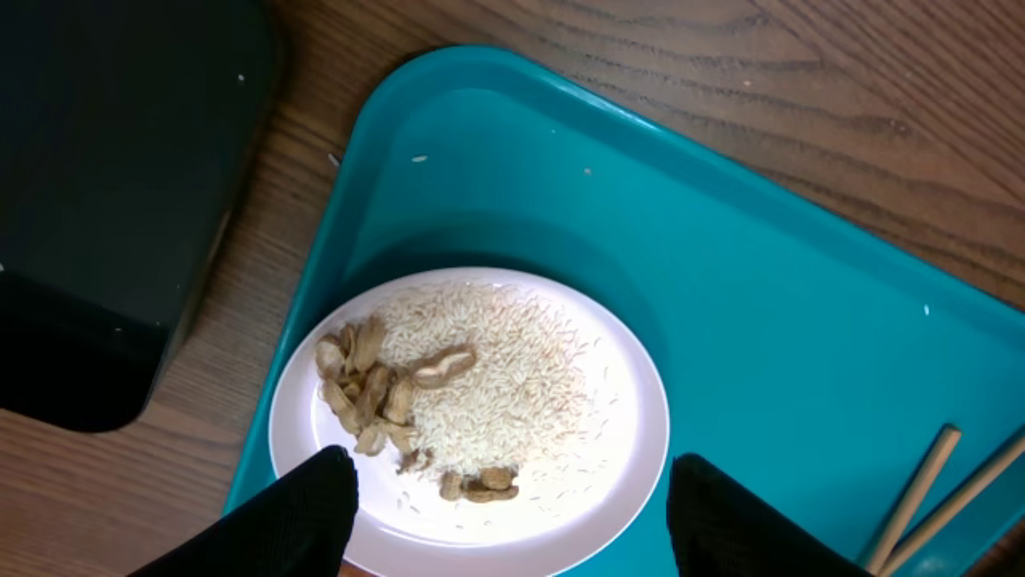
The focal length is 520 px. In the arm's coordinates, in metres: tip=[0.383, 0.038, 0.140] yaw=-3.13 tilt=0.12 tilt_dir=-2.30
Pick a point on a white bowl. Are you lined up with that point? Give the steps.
White bowl: pixel (418, 537)
Going straight down, the gripper lands at: (485, 251)
Error right in the picture ≈ -0.038 m
Error up in the picture ≈ -0.161 m
Picture right, in the arm's axes = (cos(yaw), sin(yaw)) = (cos(-3.13), sin(-3.13)) = (-1.000, -0.012)
Picture up, in the arm's axes = (-sin(yaw), cos(yaw)) = (0.012, -1.000)
Move = error right * picture right + error up * picture up = -0.038 * (-1.000, -0.012) + (-0.161) * (0.012, -1.000) = (0.036, 0.161) m
Goal = tip + move = (0.383, 0.038) + (0.036, 0.161) = (0.419, 0.199) m
Length of the move = sqrt(0.036^2 + 0.161^2) = 0.165 m
Lined up (within 0.02 m)? 0.165 >= 0.02, so no
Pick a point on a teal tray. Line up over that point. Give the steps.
Teal tray: pixel (830, 350)
Going straight down, the gripper lands at: (485, 251)
Error right in the picture ≈ 0.171 m
Error up in the picture ≈ -0.053 m
Picture right, in the arm's axes = (cos(yaw), sin(yaw)) = (cos(-3.13), sin(-3.13)) = (-1.000, -0.012)
Picture up, in the arm's axes = (-sin(yaw), cos(yaw)) = (0.012, -1.000)
Move = error right * picture right + error up * picture up = 0.171 * (-1.000, -0.012) + (-0.053) * (0.012, -1.000) = (-0.172, 0.051) m
Goal = tip + move = (0.383, 0.038) + (-0.172, 0.051) = (0.211, 0.089) m
Length of the move = sqrt((-0.172)^2 + 0.051^2) = 0.179 m
Already lined up (within 0.02 m)? 0.179 >= 0.02, so no
